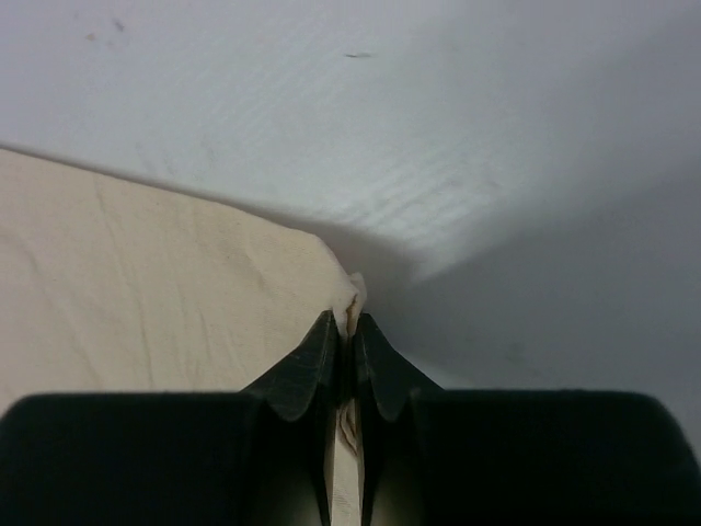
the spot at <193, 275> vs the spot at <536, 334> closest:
the spot at <536, 334>
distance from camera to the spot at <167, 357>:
19.3 centimetres
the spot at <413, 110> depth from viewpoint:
13.4 centimetres
